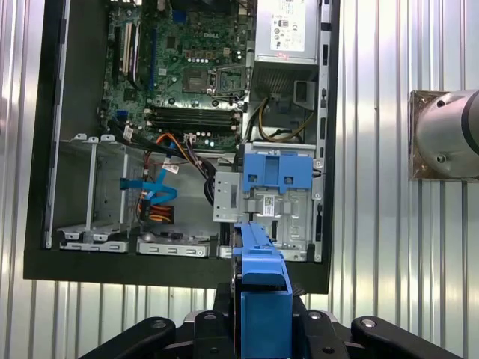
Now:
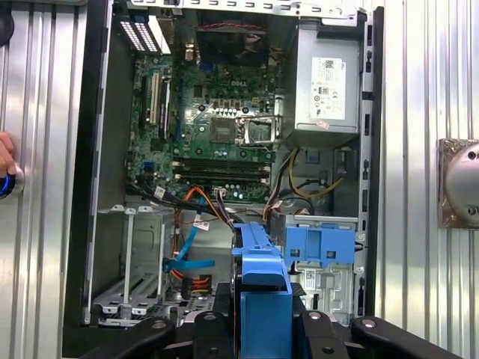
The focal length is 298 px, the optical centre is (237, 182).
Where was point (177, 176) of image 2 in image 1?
[148, 122]
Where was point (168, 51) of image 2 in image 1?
[141, 3]
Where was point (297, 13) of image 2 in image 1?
out of view
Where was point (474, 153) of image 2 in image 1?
[443, 102]
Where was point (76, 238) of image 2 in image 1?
[38, 163]
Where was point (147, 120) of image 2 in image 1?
[120, 69]
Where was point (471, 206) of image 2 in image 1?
[440, 154]
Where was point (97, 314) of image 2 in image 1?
[59, 239]
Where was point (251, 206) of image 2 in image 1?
[224, 156]
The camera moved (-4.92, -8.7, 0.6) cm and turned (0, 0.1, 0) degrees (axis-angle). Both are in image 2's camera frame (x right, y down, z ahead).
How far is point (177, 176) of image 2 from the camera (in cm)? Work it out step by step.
In image 1: (148, 122)
Lens distortion: small
Corrected for the turn = (148, 122) rotated by (0, -0.1, 0) degrees = (147, 122)
Shift in y = 122 - 176 = -54 px
Pixels from centre = 122 - 182 = -60 px
Depth = (focal length * move down - pixels from centre * move ahead) / shift = (298 * (-8.7) - (-60) * 0.6) / (-54) = (-2592.6 - (-36)) / (-54) = -2556.6 / (-54) = 47.3 cm
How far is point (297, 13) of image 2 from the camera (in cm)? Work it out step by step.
In image 1: out of view, so can't triangulate
Depth by eye: about 36.0 cm
